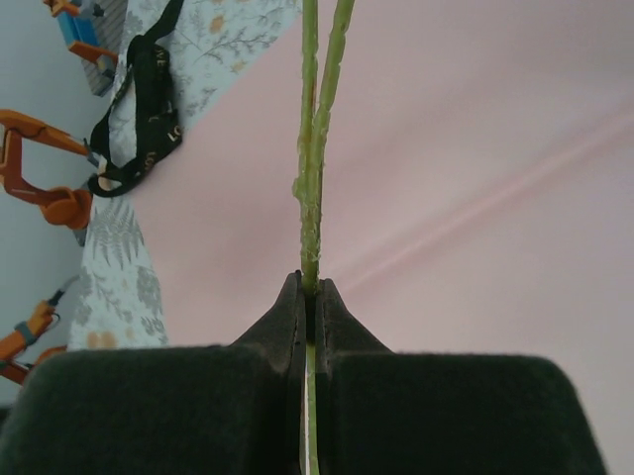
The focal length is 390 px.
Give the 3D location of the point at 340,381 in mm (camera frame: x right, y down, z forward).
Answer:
(2, 15, 40)

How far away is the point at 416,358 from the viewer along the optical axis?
0.034 m

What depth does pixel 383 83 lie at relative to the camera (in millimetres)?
334

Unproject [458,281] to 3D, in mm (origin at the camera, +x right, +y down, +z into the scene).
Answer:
(107, 35, 298)

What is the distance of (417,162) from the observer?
0.317 meters

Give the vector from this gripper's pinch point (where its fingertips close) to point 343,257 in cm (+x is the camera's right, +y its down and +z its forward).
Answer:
(2.4, 0.1, 20.2)

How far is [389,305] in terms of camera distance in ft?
1.073

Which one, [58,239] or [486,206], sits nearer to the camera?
[486,206]

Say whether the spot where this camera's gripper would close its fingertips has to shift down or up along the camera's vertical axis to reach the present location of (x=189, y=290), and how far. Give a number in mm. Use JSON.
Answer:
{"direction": "down", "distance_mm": 45}

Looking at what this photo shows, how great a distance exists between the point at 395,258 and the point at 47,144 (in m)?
0.539

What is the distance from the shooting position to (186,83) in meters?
0.470

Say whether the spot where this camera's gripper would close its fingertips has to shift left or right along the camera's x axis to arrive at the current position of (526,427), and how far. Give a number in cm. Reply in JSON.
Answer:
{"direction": "right", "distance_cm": 1.8}

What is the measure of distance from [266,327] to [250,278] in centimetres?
32.1

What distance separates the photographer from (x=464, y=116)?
29.9 centimetres

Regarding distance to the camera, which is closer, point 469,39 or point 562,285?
point 562,285

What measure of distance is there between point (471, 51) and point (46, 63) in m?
0.554

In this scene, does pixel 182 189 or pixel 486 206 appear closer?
pixel 486 206

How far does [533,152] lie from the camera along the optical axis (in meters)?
0.274

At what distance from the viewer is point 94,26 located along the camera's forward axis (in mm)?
565

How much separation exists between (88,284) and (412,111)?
0.520m

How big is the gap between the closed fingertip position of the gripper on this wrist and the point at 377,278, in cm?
19.2

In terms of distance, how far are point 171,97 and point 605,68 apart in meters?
0.440

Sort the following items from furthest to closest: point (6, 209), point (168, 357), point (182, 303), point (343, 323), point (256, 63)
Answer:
point (6, 209) → point (182, 303) → point (256, 63) → point (343, 323) → point (168, 357)

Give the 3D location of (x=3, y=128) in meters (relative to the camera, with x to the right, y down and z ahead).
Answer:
(-0.420, -0.144, 0.514)

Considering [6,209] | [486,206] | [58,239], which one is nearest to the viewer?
[486,206]

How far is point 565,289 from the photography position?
0.860 ft

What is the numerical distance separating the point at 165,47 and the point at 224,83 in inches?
4.95
